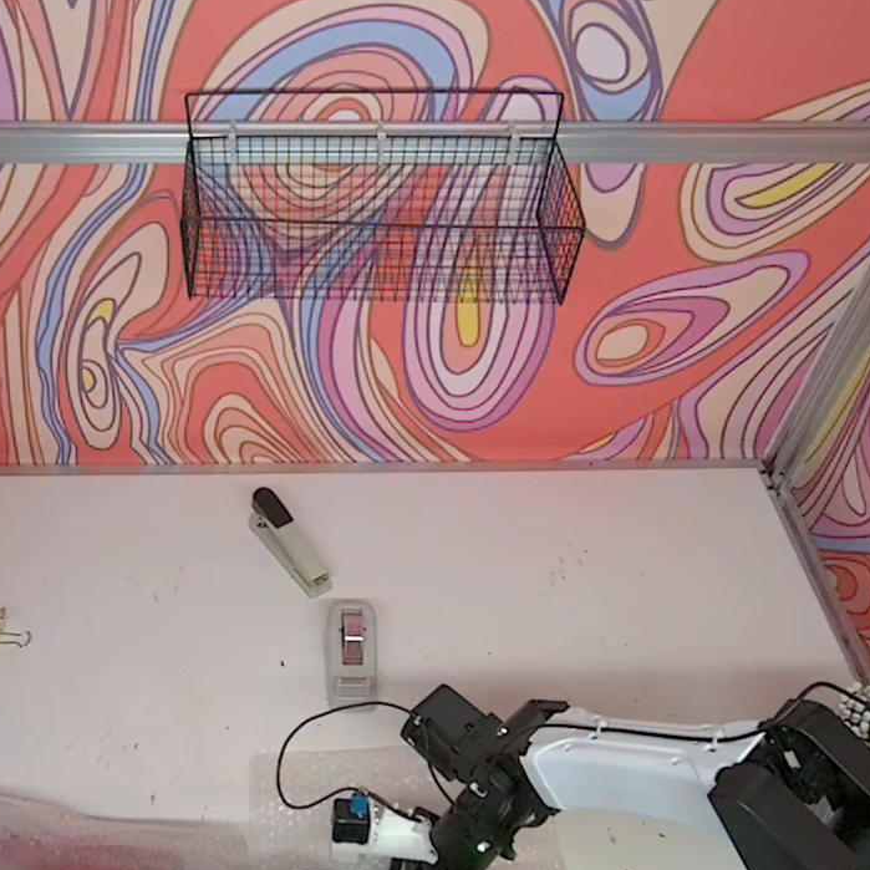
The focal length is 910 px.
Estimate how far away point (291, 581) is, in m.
1.111
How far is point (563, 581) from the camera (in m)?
1.111
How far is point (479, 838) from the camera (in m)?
0.762
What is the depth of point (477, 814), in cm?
76.0
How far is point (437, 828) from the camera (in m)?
0.801
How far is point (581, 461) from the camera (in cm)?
126.2
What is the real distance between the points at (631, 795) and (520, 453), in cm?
72.8
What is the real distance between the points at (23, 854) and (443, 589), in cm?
55.3
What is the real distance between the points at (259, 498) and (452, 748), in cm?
47.5
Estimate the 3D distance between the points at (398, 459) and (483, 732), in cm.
57.4
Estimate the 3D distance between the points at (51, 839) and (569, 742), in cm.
48.6
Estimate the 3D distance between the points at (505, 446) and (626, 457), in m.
0.171
